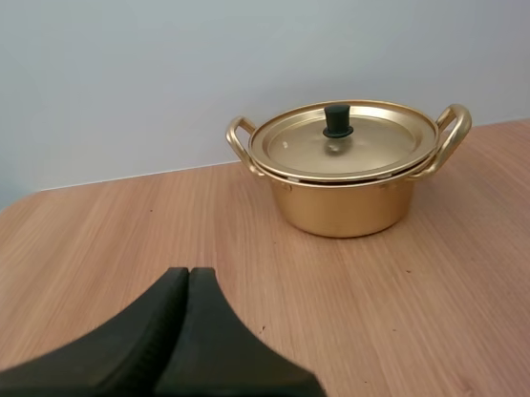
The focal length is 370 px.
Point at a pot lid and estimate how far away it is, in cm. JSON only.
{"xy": [349, 140], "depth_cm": 32.4}
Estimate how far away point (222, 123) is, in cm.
47.2
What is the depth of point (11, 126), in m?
0.47
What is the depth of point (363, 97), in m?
0.45
